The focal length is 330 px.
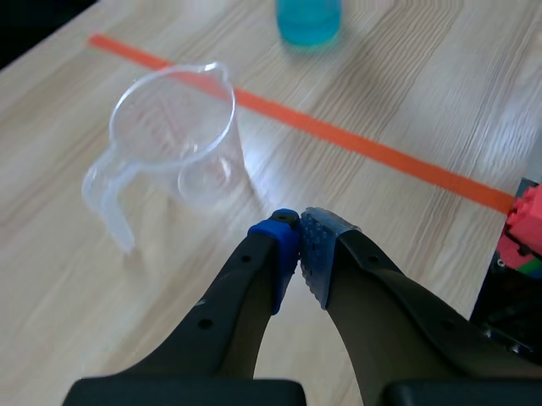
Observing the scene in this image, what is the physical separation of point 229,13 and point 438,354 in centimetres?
47.9

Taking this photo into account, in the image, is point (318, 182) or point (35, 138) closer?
point (318, 182)

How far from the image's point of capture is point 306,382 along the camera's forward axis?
22.0 centimetres

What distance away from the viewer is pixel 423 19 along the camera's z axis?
39.3cm

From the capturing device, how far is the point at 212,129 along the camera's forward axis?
0.33m

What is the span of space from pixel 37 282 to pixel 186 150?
172mm

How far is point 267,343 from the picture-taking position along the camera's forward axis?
234 millimetres

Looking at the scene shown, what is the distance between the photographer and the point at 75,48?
0.43m

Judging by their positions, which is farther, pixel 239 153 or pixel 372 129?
pixel 372 129

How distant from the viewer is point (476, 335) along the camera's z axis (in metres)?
0.06

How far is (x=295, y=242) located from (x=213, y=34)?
0.39 metres

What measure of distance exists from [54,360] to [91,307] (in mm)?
43

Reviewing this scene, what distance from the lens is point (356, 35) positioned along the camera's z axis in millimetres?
389

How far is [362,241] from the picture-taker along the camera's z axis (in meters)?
0.10

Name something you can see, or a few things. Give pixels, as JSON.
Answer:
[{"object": "empty clear beaker", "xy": [174, 133]}]

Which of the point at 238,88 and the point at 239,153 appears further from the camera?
the point at 238,88

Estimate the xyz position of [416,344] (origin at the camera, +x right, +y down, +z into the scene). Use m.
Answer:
(0.029, 0.027, 0.067)

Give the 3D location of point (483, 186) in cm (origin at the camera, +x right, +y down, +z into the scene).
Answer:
(17.8, -2.0, 27.9)
